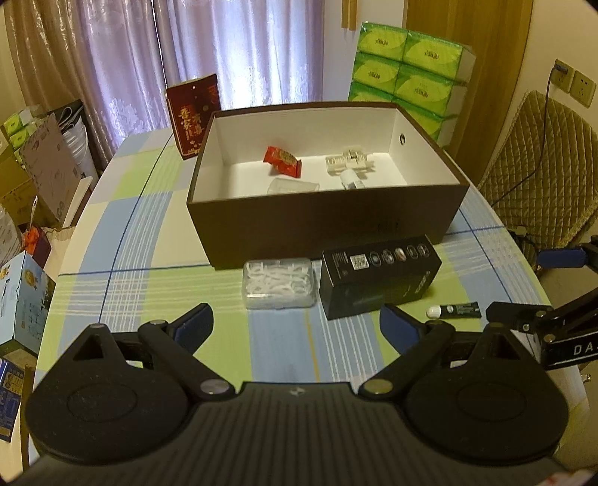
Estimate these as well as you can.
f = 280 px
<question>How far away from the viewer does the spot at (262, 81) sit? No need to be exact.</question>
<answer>132 centimetres</answer>
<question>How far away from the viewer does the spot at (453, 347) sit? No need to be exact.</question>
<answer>8 centimetres</answer>
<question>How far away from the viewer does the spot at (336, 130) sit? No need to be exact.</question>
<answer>49 centimetres</answer>
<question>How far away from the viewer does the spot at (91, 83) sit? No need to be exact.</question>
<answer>101 centimetres</answer>
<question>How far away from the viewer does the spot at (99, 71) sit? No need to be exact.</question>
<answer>100 centimetres</answer>
